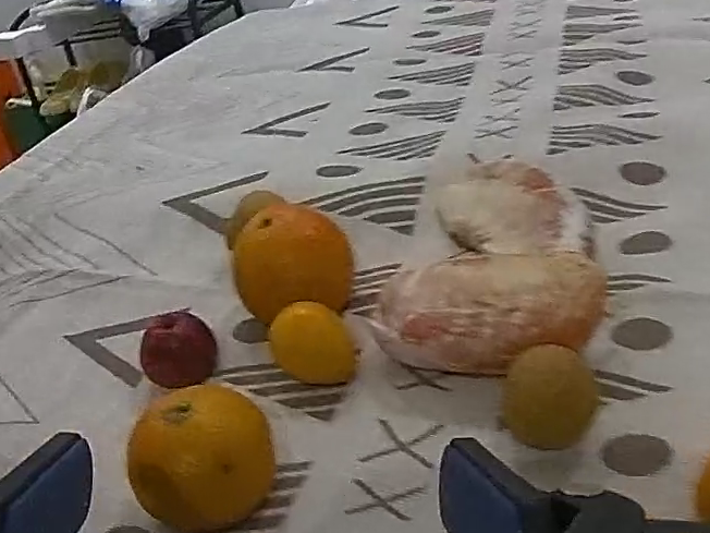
Operator: From this photo, how wide is the orange located at x=200, y=462? Measure in cm.
Robot: 3.6 cm
